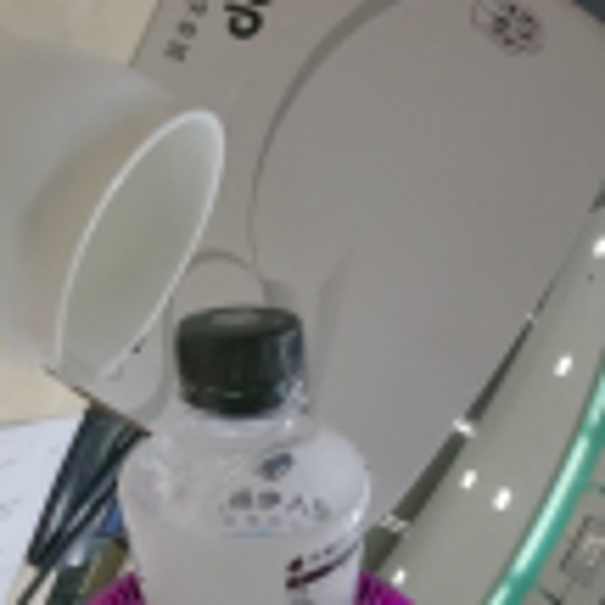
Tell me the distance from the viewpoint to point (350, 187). That's 20.4 centimetres.
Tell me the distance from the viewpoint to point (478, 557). That's 333.1 centimetres.
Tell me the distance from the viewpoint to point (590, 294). That's 380.8 centimetres.
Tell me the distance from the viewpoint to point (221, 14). That's 19.3 centimetres.
